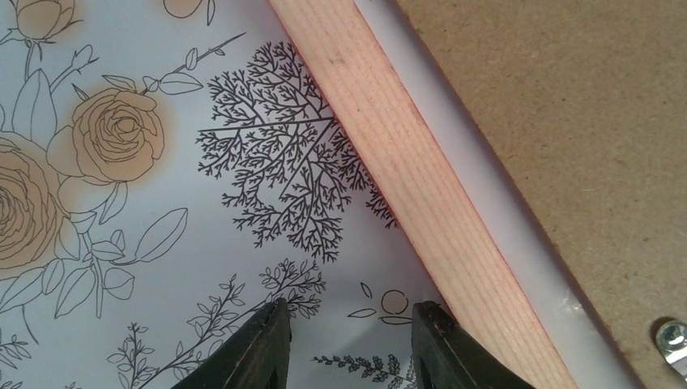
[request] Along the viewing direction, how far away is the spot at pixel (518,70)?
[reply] About 9.1 cm.
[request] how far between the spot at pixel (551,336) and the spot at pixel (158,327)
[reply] About 10.9 cm.
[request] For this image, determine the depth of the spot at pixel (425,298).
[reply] About 9.7 cm.
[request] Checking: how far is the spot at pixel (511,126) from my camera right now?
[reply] About 9.2 cm.
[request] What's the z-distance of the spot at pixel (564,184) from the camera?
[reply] About 9.2 cm.
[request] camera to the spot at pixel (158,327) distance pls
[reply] About 9.9 cm.
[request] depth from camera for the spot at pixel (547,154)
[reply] About 9.2 cm.
